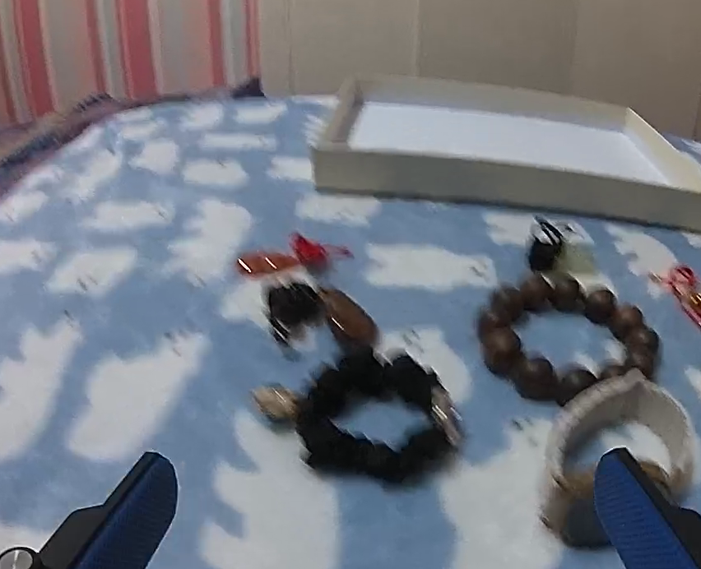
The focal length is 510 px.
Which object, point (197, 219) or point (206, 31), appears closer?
point (197, 219)

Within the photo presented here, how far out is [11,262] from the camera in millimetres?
306

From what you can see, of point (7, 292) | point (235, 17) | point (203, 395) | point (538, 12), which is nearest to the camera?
point (203, 395)

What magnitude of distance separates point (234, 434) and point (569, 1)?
1.273 metres

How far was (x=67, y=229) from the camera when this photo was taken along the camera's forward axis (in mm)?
340

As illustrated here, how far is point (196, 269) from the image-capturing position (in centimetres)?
29.2

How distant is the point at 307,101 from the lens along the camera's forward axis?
1.863 ft

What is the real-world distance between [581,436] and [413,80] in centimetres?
45.5

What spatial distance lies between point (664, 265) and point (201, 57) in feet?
6.034

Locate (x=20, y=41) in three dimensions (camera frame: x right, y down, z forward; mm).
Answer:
(-1420, -1057, 1658)

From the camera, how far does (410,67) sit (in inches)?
46.42

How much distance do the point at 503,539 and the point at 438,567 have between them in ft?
0.086

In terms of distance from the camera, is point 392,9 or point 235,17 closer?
point 392,9

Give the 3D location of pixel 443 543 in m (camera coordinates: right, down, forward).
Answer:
(0.031, 0.089, 0.157)

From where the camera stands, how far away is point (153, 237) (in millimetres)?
325

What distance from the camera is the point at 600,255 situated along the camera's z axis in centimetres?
30.8

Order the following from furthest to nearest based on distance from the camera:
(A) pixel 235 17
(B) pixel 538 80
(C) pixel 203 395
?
(A) pixel 235 17 > (B) pixel 538 80 > (C) pixel 203 395

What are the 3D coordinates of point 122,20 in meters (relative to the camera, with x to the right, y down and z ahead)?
(-0.896, -1.035, 1.644)

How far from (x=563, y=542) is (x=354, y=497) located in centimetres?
7.9

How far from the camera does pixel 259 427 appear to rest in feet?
0.657

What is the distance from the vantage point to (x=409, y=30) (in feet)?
3.682

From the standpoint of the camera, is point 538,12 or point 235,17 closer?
point 538,12

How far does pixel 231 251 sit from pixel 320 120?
0.255 meters
